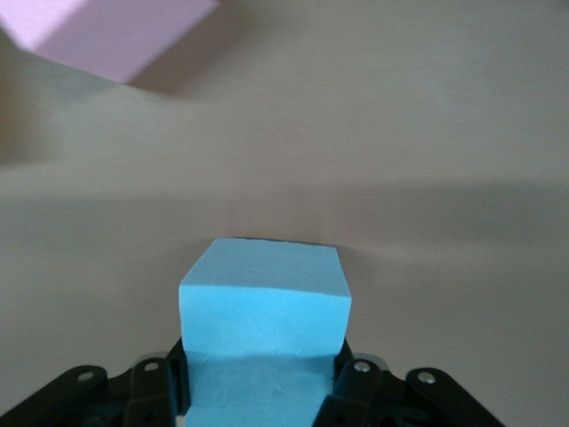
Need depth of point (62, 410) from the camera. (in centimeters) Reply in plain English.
Point (62, 410) lies at roughly 9.3 cm from the camera.

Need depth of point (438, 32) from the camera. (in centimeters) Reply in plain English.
Point (438, 32) lies at roughly 15.9 cm from the camera.

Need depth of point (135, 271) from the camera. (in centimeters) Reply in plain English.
Point (135, 271) lies at roughly 18.5 cm from the camera.

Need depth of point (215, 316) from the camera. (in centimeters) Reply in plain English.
Point (215, 316) lies at roughly 12.0 cm from the camera.

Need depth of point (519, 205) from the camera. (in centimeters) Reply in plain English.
Point (519, 205) lies at roughly 17.1 cm from the camera.

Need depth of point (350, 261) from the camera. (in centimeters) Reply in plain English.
Point (350, 261) lies at roughly 18.1 cm from the camera.

